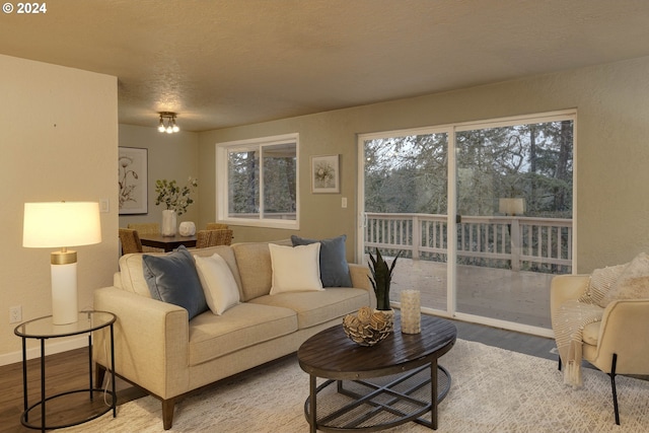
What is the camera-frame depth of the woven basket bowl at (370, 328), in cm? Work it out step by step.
Opposite edges: (342, 326), (393, 326)
Actual span across the view ≈ 28.5 cm
Span in the image = 393 − 342 = 51 px
Focal length ≈ 450 px
Depth = focal length × actual span ÷ span in the image = 450 × 28.5 ÷ 51 = 251.5 cm
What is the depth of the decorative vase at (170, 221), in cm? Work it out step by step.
Opposite edges: (169, 209), (169, 236)
Actual span across the view ≈ 32.3 cm
Span in the image = 236 − 209 = 27 px
Depth = focal length × actual span ÷ span in the image = 450 × 32.3 ÷ 27 = 538.3 cm
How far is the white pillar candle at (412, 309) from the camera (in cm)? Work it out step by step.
Opposite edges: (410, 289), (410, 334)
Actual span across the view ≈ 27.3 cm
Span in the image = 334 − 289 = 45 px
Depth = focal length × actual span ÷ span in the image = 450 × 27.3 ÷ 45 = 273.0 cm
